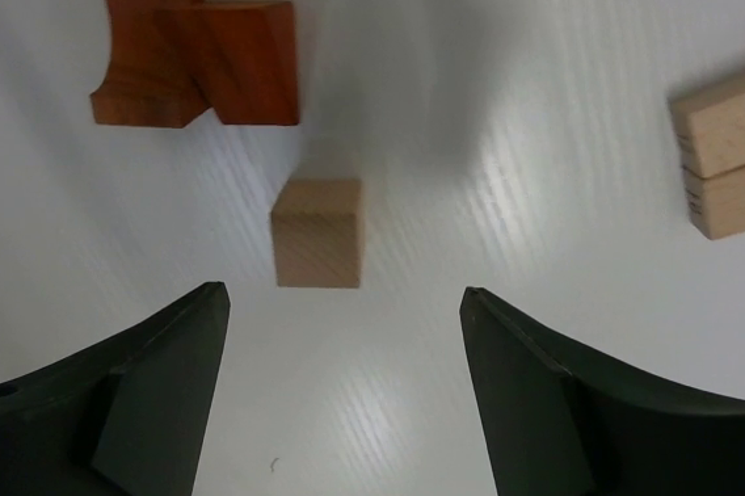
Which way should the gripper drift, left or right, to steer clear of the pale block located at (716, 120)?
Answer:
left
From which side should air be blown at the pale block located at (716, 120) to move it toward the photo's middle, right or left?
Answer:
right
